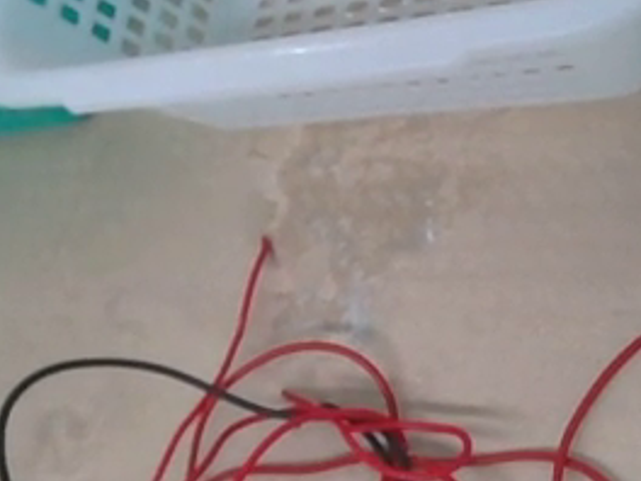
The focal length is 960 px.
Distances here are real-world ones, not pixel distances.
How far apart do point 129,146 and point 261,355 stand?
0.142 m

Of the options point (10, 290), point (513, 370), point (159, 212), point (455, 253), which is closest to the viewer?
point (513, 370)

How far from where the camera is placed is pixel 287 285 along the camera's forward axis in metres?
0.384

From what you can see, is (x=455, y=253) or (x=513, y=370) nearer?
(x=513, y=370)

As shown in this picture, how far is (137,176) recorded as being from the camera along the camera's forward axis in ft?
1.477

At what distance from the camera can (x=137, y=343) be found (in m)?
0.415

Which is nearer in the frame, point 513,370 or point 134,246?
point 513,370

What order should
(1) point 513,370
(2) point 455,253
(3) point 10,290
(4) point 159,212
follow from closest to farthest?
1. (1) point 513,370
2. (2) point 455,253
3. (4) point 159,212
4. (3) point 10,290

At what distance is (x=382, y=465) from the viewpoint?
1.023ft

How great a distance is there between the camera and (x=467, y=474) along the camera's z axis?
1.037 feet

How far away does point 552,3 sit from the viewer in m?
0.238

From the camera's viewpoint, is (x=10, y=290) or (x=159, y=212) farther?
(x=10, y=290)

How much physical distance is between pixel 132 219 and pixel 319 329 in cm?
12.0

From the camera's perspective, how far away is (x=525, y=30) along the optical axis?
0.239 meters

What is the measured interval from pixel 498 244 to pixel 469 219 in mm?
16

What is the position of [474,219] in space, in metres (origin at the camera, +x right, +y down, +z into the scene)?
(0.057, -0.007, 0.349)

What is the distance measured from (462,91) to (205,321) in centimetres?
14.7

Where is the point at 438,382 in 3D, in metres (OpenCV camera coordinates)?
(0.042, 0.050, 0.334)

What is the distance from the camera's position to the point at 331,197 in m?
0.387

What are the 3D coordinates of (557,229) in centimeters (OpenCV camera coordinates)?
(8.3, -0.4, 33.1)

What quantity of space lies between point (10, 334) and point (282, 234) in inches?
6.01

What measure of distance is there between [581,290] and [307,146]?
0.451ft

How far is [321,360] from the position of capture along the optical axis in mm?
363
